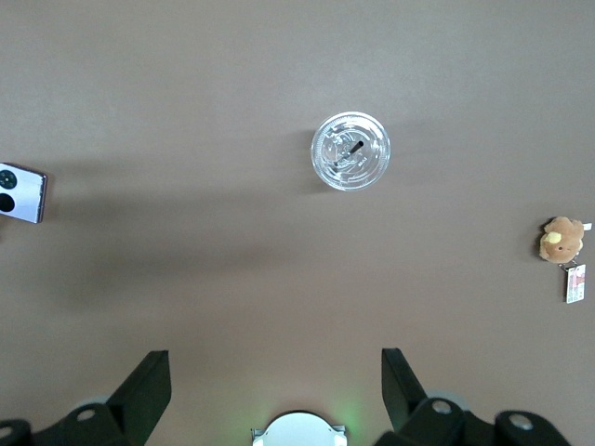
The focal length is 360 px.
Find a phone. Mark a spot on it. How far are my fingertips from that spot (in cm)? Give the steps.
Where the fingertips would meet: pixel (276, 355), depth ~ 16.4 cm
Phone: pixel (23, 185), depth ~ 58.3 cm
Forward = object depth - fingertip depth = 58.3 - 16.4 = 41.9 cm
Right of the fingertips ~ -44.1 cm
Down from the fingertips ~ -12.4 cm
Total distance = sqrt(forward**2 + right**2 + down**2) = sqrt(41.9**2 + (-44.1)**2 + (-12.4)**2) = 62.1 cm
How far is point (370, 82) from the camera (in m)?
0.556
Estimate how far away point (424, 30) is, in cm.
53.7
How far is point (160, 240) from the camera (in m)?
0.622
